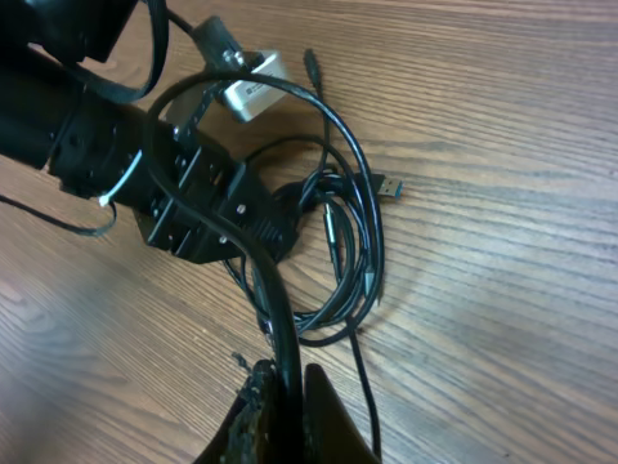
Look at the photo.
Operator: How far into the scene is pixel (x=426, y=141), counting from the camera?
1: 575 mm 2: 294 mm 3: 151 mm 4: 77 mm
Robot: 2
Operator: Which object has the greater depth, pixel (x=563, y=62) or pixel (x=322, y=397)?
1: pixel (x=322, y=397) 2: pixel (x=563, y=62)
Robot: 2
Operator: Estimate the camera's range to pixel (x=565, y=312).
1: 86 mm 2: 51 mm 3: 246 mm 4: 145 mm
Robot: 3
